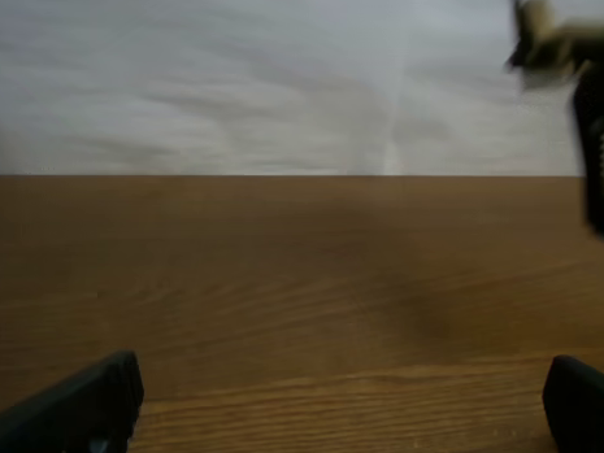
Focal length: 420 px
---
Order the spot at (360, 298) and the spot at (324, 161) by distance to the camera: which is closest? spot at (360, 298)
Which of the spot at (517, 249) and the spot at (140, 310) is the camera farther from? spot at (517, 249)
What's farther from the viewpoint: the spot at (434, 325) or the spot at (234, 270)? spot at (234, 270)
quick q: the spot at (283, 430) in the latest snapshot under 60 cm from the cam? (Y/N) Y
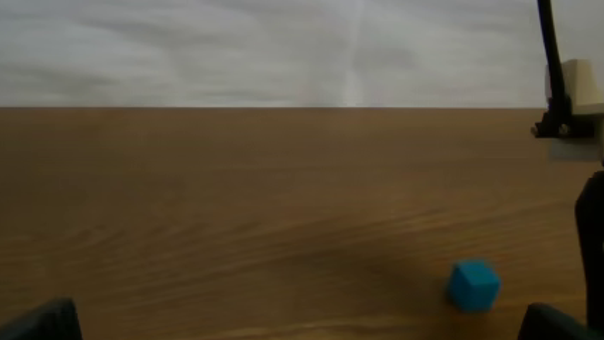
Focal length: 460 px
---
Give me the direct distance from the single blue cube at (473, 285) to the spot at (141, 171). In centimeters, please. 33.3
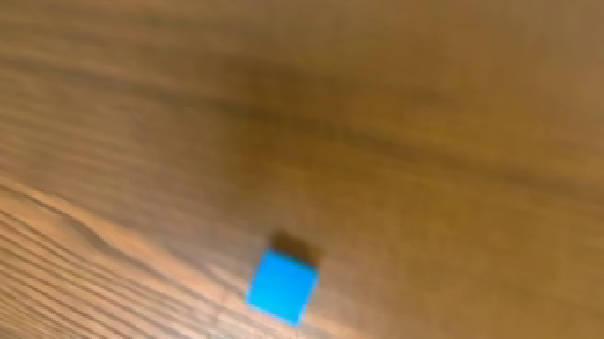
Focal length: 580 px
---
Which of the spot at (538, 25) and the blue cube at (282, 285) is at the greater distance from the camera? spot at (538, 25)
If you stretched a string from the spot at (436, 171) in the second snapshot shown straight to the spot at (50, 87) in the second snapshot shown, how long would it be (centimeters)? 48.9
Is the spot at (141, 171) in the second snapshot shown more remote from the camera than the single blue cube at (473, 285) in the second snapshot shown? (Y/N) Y
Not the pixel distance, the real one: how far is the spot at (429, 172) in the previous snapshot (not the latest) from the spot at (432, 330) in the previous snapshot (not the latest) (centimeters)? 24.1
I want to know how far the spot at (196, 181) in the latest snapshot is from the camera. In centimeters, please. 29.3
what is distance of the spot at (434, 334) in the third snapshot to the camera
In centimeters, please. 28.4
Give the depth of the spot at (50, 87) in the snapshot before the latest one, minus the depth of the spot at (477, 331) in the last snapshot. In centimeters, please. 28.2
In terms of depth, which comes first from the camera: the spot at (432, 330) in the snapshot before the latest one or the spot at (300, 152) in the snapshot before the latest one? spot at (432, 330) in the snapshot before the latest one
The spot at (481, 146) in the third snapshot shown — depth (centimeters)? 29.6
